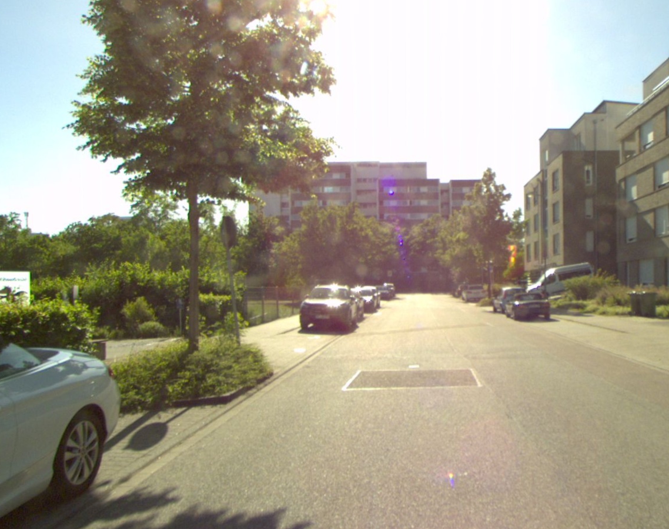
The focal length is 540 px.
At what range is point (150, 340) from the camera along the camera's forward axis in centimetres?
1725

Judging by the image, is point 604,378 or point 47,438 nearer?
point 47,438

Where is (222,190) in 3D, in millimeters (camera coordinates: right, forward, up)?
(-1556, 8254, 1055)

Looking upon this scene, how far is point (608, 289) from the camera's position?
27.1 meters

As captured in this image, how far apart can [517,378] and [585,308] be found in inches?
877

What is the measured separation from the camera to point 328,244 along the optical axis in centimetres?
4592

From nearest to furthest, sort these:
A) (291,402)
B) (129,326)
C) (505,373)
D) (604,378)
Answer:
1. (291,402)
2. (604,378)
3. (505,373)
4. (129,326)

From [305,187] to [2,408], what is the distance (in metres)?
4.96

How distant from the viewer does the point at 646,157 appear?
31957mm

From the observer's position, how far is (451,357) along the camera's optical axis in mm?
12590

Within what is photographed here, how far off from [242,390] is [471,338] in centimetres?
1041

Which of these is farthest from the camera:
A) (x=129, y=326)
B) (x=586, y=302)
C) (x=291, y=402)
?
(x=586, y=302)

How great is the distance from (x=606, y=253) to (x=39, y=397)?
1839 inches

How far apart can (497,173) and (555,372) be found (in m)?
31.9

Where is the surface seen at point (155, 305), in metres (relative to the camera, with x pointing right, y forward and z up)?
(-6.31, 20.66, -1.53)

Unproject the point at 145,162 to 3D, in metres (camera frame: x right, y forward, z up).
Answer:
(-2.64, 8.36, 1.45)

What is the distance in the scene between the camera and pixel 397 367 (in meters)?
10.9

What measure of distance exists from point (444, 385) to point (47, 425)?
247 inches

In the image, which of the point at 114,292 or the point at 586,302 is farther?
the point at 586,302

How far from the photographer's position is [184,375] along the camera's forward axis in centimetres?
813

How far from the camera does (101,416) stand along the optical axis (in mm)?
4664

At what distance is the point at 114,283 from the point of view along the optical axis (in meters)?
20.7

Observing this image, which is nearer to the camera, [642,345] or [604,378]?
[604,378]
